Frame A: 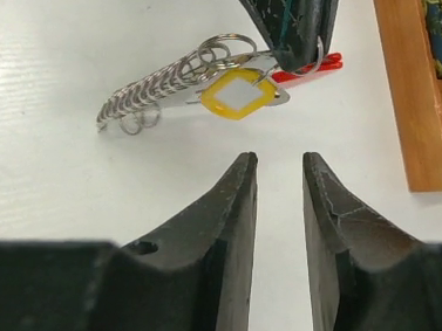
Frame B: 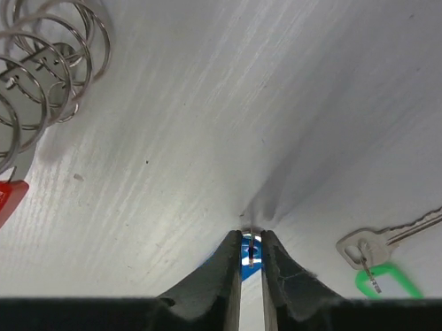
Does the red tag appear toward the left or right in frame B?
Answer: left
